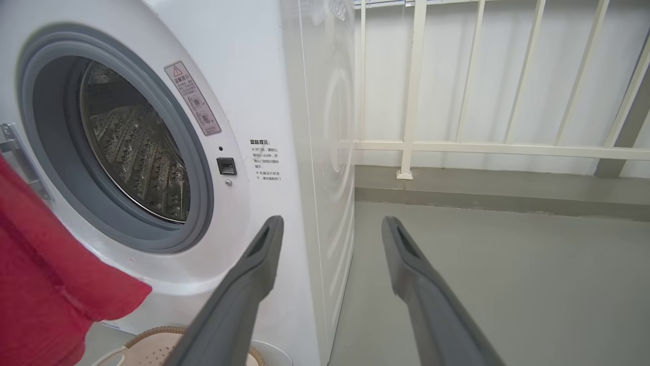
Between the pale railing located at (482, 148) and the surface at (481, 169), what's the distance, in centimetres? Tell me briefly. ~20.3 cm
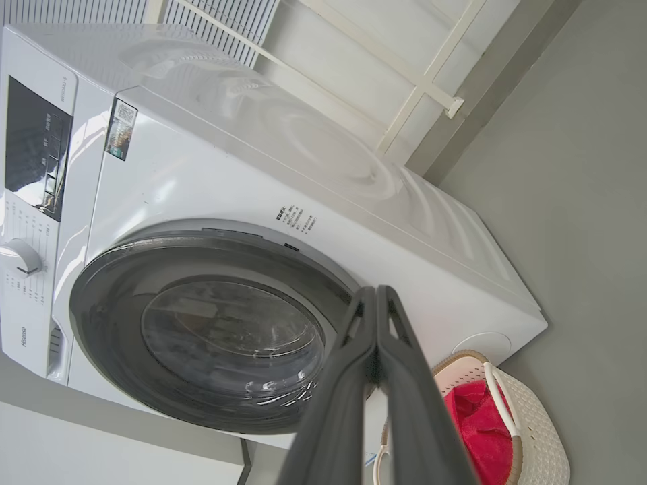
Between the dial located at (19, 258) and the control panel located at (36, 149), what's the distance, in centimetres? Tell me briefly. ~16.9 cm
